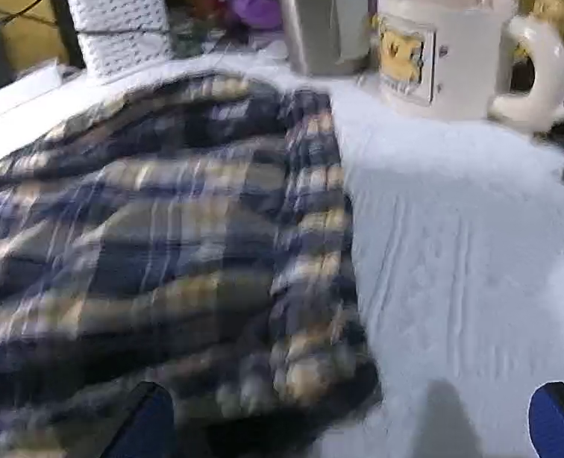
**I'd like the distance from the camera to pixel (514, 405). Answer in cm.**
13.7 cm

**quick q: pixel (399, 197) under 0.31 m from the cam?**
Yes

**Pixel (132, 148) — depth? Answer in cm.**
23.0 cm

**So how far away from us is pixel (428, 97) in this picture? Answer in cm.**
27.9 cm

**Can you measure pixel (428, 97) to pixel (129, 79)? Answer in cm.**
31.0 cm

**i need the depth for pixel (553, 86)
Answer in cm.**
22.8 cm

